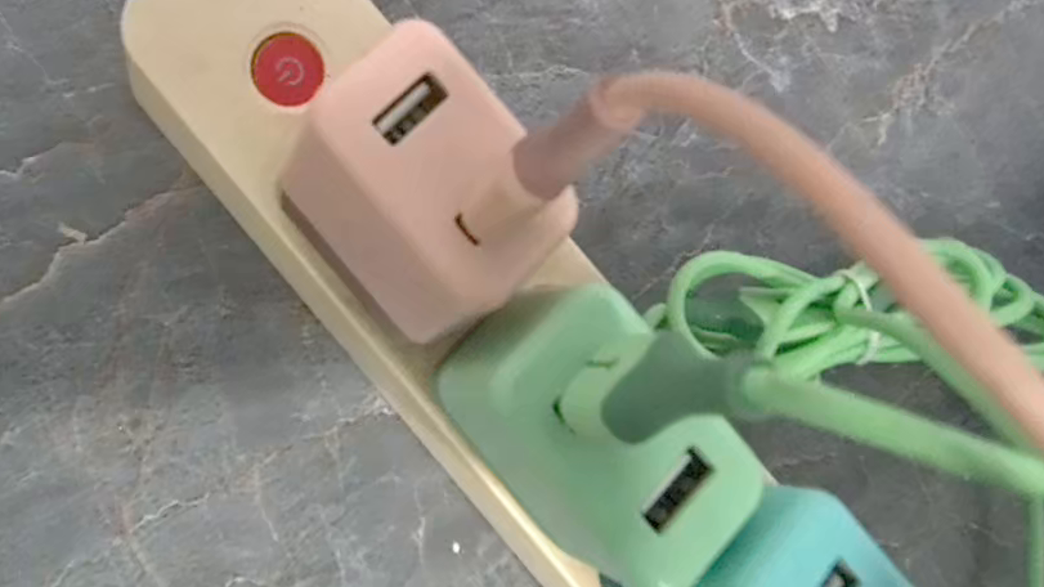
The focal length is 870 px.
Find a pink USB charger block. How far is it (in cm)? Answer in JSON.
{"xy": [407, 131], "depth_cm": 12.8}
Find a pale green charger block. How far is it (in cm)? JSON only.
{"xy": [648, 506], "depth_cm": 12.3}
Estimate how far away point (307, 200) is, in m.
0.146
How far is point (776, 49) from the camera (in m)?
0.236
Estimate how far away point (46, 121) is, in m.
0.192
